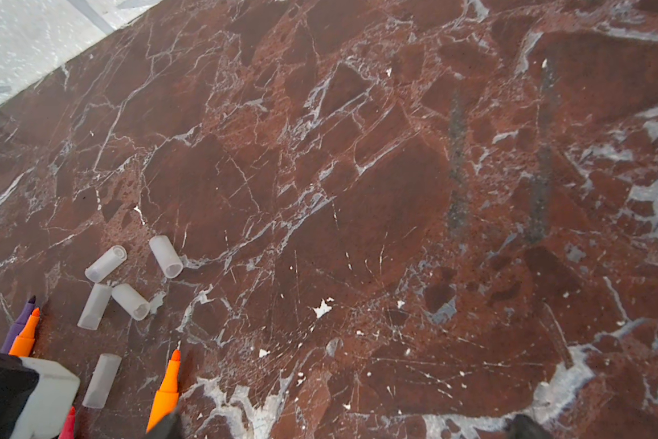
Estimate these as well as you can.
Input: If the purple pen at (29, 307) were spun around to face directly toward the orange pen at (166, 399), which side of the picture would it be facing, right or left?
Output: right
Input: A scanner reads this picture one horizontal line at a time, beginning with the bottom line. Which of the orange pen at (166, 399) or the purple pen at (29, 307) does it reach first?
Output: the orange pen
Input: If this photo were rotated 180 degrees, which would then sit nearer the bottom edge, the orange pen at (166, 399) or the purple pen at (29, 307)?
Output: the purple pen
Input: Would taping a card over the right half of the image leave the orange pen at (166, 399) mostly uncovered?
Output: yes
